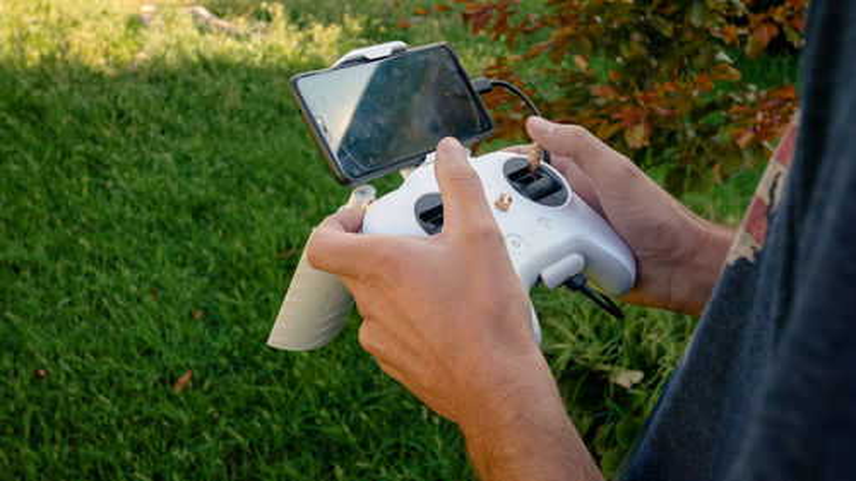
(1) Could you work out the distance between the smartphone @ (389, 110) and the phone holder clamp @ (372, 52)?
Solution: 0.043 metres.
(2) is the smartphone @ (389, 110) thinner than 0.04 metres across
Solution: No.
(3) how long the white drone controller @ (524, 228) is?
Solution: 0.205 metres.
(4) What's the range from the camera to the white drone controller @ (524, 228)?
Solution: 0.591 metres.
